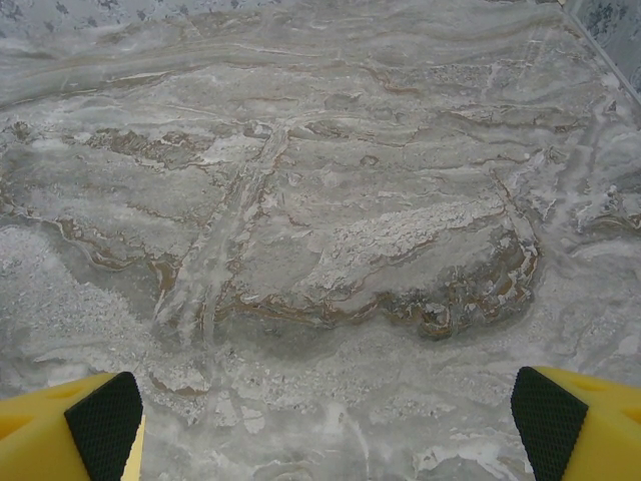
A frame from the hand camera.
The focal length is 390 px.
### Determine the distance from the spot at pixel (464,318) to the spot at pixel (198,441). Give it in inches. No need to be exact. Just the number.
7

### depth from camera for the spot at pixel (562,380)
Give it in inches. No need to be exact. Just the number.
3

### depth from camera for the spot at pixel (93,200)
Give it in inches. No need to be exact. Just the number.
13

### The spot at pixel (464,318) — depth? Give it in inches. No need to be exact. Just the number.
10

